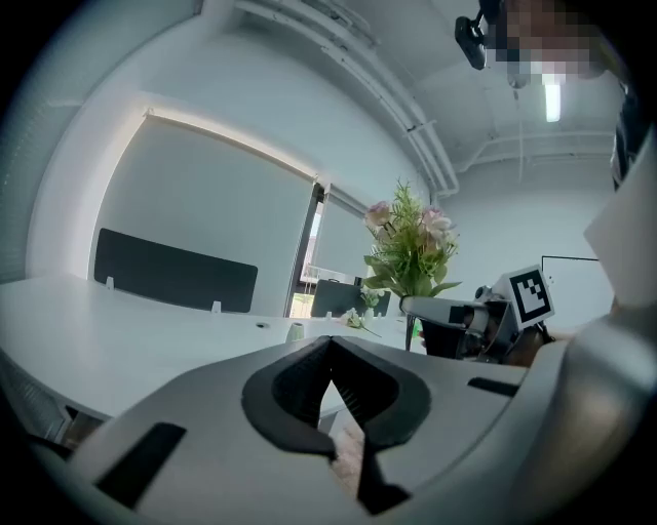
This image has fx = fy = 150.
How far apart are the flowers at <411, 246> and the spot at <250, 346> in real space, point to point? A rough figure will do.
Approx. 53 cm.
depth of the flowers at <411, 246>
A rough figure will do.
Approx. 18 cm.
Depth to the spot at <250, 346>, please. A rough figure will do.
Approx. 44 cm.
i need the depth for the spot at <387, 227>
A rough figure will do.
Approx. 20 cm.
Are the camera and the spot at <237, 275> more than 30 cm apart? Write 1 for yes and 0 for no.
1
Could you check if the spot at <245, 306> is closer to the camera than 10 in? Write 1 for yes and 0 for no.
0
